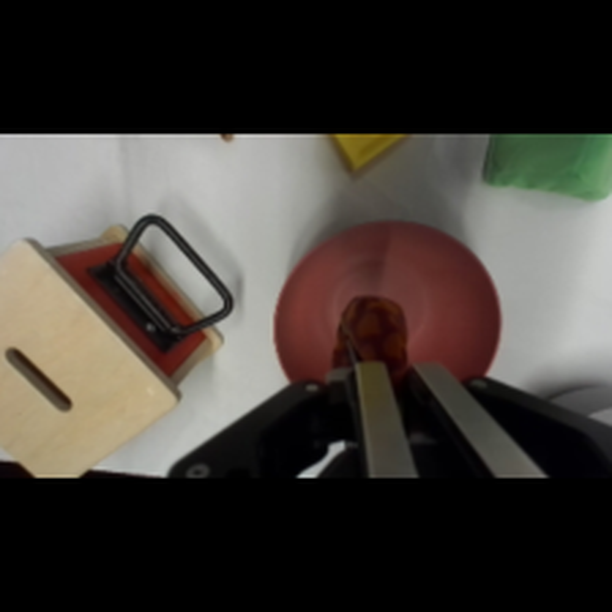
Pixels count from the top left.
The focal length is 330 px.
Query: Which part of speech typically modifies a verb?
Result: An adverb.
Query: i need the depth for the bowl at x=438, y=293
Report lengths in centimetres. Answer in a sentence.
Result: I'd say 28.8 cm.
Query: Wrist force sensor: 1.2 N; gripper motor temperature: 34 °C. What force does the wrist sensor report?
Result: 1.2 N
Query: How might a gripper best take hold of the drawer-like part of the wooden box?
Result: By its black loop handle.
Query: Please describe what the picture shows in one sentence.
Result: A gripper is positioned over a reddish bowl containing a brownish-red object, with a wooden box to the left and yellow and green items near the top of a pale surface.
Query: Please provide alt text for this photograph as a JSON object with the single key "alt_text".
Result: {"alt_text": "A robotic gripper above a red bowl on a white surface, beside a wooden box with a black handle."}
